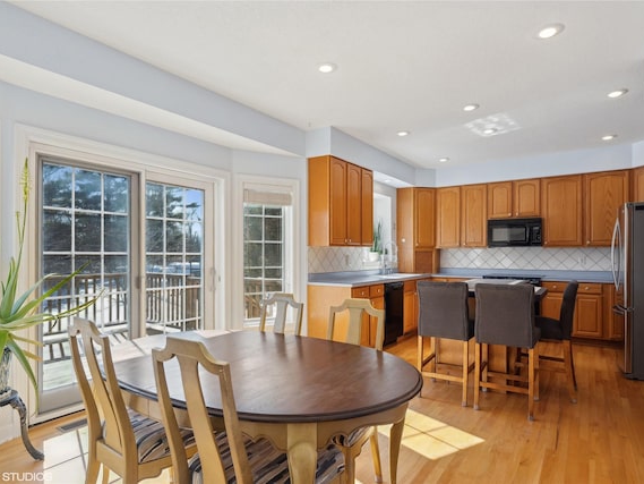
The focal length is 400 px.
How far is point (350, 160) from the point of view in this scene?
4.84 m

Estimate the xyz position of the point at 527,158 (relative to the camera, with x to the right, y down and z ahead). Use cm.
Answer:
(303, -123, 588)

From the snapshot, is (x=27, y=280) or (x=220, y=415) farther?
(x=27, y=280)

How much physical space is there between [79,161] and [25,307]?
137 cm

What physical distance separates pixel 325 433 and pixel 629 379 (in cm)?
386

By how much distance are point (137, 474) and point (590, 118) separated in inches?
192

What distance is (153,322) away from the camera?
3671 millimetres

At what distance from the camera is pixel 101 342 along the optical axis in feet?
5.12

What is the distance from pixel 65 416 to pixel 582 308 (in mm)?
5786

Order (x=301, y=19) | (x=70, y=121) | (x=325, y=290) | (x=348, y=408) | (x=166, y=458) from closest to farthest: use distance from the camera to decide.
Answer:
(x=348, y=408), (x=166, y=458), (x=301, y=19), (x=70, y=121), (x=325, y=290)

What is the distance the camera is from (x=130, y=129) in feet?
10.9

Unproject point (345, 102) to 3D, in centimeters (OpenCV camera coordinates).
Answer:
(22, -129, 373)

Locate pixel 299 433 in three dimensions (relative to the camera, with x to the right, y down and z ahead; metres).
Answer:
(-0.07, 0.63, 1.31)

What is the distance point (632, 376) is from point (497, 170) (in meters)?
3.34

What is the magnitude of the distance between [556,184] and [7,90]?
6.15 meters

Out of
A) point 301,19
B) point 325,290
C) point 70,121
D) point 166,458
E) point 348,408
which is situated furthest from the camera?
point 325,290

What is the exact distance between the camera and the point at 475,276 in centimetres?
642

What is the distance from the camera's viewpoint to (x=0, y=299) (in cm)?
255

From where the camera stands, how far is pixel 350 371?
1.76 meters

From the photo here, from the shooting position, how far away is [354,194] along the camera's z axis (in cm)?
494

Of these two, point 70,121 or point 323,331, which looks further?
point 323,331

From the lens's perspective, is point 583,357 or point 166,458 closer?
point 166,458

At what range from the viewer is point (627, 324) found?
149 inches
